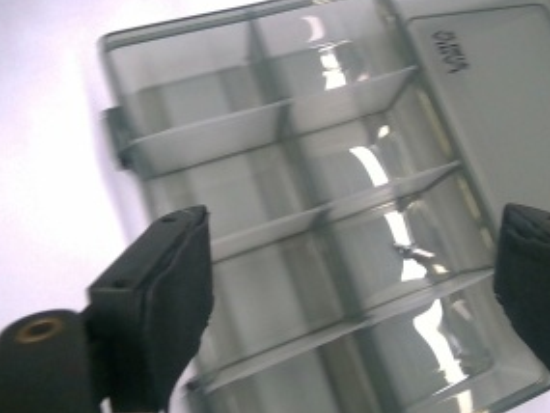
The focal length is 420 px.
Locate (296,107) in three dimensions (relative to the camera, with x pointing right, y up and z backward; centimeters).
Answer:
(1.0, 4.3, -18.2)

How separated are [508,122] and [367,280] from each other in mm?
120

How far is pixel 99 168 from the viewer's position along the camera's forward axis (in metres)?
0.208

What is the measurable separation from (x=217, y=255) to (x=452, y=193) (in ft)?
0.405

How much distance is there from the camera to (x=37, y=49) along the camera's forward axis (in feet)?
0.725

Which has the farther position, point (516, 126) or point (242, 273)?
point (516, 126)

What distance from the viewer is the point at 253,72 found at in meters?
0.224

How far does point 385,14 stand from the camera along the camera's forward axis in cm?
19.8

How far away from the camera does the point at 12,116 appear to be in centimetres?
21.2

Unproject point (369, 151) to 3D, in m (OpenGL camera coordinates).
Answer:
(0.050, 0.029, -0.217)

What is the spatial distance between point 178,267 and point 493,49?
23.1 centimetres

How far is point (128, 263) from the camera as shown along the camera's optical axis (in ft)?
0.241

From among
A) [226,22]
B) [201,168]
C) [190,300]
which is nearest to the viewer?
[190,300]

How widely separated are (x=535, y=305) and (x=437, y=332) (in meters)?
0.130

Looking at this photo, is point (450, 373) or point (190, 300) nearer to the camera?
point (190, 300)

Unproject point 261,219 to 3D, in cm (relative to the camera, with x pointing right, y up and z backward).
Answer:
(-0.6, -0.6, -20.6)

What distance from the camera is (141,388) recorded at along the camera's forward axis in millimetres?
70

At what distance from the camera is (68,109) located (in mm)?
214

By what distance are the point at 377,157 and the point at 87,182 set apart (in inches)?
5.61

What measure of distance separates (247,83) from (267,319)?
12.0cm

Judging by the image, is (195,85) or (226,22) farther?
(195,85)

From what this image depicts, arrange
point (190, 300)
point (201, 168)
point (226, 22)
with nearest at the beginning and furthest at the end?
point (190, 300)
point (226, 22)
point (201, 168)

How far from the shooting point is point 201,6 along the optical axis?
0.233 metres
